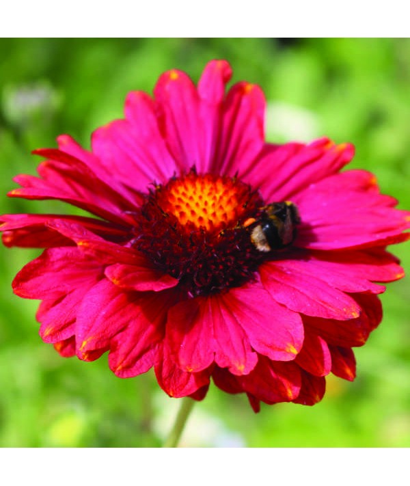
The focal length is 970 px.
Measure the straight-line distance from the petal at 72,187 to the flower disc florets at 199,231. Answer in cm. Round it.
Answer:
approximately 3 centimeters
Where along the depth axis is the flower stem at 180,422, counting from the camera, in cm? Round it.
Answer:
approximately 22 centimeters
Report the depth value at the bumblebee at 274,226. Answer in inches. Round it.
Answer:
approximately 8 inches
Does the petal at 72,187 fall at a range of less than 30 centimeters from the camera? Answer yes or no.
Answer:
yes
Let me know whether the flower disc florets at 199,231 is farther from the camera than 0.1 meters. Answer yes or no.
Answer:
yes
